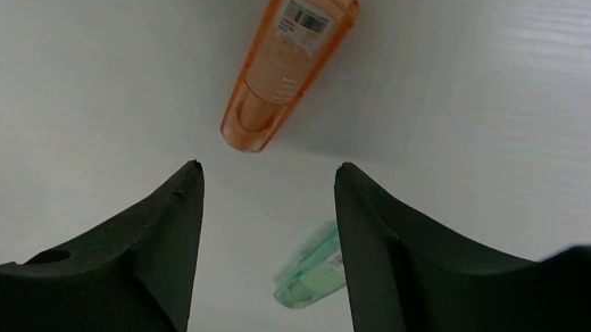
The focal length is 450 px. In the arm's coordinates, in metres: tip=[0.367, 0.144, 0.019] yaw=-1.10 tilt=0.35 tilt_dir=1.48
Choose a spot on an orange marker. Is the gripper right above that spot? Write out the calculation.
Orange marker: at (290, 59)
Going straight down, the gripper lands at: (291, 117)
Error right in the picture ≈ 0.001 m
Error up in the picture ≈ 0.028 m
Picture right, in the arm's axes = (cos(yaw), sin(yaw)) = (cos(-1.10), sin(-1.10)) = (0.454, -0.891)
Picture up, in the arm's axes = (-sin(yaw), cos(yaw)) = (0.891, 0.454)
Move = error right · picture right + error up · picture up = 0.001 · (0.454, -0.891) + 0.028 · (0.891, 0.454) = (0.025, 0.012) m
Goal = tip + move = (0.367, 0.144) + (0.025, 0.012) = (0.392, 0.156) m
Distance to move = √(0.025² + 0.012²) = 0.028 m
Lined up (within 0.02 m)? 0.028 ≥ 0.02, so no
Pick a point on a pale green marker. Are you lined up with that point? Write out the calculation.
Pale green marker: at (314, 271)
Going straight down, the gripper lands at: (291, 117)
Error right in the picture ≈ 0.015 m
Error up in the picture ≈ -0.098 m
Picture right, in the arm's axes = (cos(yaw), sin(yaw)) = (cos(-1.10), sin(-1.10)) = (0.454, -0.891)
Picture up, in the arm's axes = (-sin(yaw), cos(yaw)) = (0.891, 0.454)
Move = error right · picture right + error up · picture up = 0.015 · (0.454, -0.891) + (-0.098) · (0.891, 0.454) = (-0.081, -0.058) m
Goal = tip + move = (0.367, 0.144) + (-0.081, -0.058) = (0.286, 0.086) m
Distance to move = √((-0.081)² + (-0.058)²) = 0.100 m
Lined up (within 0.02 m)? 0.100 ≥ 0.02, so no
